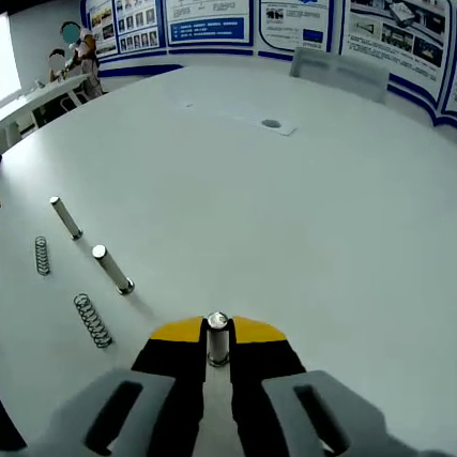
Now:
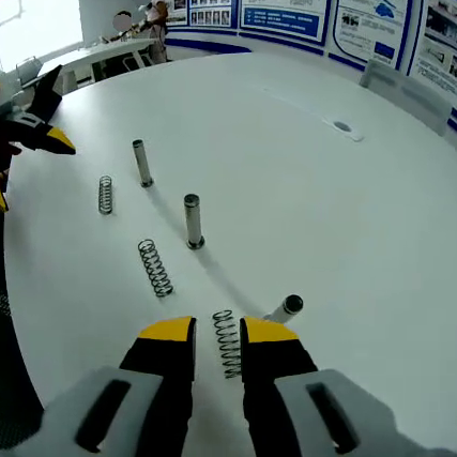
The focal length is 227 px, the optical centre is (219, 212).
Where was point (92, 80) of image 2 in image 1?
[35, 128]
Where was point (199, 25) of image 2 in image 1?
[129, 50]
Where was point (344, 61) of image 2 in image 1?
[274, 56]
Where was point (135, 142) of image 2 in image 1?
[54, 202]
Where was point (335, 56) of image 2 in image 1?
[265, 53]
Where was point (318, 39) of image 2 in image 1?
[245, 40]
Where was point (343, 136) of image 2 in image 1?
[275, 134]
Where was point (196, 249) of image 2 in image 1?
[128, 294]
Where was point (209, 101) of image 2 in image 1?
[132, 131]
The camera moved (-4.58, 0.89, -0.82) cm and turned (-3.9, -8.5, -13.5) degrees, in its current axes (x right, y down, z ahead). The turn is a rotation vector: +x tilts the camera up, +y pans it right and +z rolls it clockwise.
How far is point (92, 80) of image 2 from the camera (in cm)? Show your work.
In image 1: (35, 128)
Lens distortion: too large to triangulate
Depth by eye ~ 299.6 cm
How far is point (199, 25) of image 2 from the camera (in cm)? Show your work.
In image 1: (129, 50)
Lens distortion: too large to triangulate
Depth by eye ~ 254.5 cm
